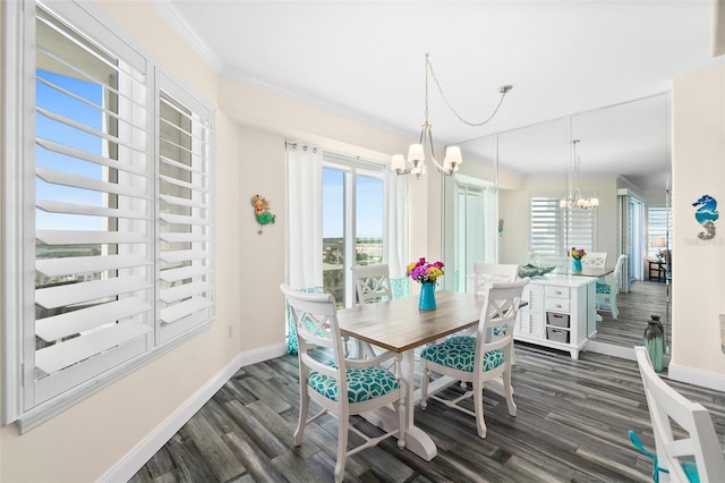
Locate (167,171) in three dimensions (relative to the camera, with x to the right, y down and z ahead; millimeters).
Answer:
(-1392, -496, 2246)

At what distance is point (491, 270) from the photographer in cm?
324

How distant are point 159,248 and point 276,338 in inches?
72.4

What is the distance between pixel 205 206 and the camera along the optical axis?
2.46 m

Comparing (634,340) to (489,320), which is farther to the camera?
(634,340)

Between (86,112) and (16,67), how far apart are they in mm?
424

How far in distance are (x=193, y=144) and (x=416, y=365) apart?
2.89 meters

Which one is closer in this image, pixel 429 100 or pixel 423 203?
pixel 429 100

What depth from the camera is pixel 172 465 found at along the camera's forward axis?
6.08 ft

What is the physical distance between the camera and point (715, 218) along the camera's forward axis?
271 centimetres

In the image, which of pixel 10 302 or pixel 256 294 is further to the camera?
pixel 256 294

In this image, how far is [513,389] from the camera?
2744mm

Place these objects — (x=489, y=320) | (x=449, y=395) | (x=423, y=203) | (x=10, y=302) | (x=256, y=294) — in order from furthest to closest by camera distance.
(x=423, y=203)
(x=256, y=294)
(x=449, y=395)
(x=489, y=320)
(x=10, y=302)

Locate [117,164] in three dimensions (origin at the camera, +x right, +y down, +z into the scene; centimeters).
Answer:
(-127, -39, 163)

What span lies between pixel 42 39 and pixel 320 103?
2221 mm

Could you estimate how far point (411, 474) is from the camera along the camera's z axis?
1.77 m

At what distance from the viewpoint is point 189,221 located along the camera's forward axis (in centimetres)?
225

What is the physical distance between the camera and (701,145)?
9.17ft

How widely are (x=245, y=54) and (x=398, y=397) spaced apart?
2.80 metres

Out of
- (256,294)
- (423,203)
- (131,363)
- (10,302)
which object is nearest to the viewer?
(10,302)

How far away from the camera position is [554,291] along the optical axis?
3643 mm

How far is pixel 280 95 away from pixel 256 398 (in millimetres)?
2785

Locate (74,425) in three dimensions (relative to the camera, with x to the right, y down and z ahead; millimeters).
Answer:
(-1339, 855, 1464)
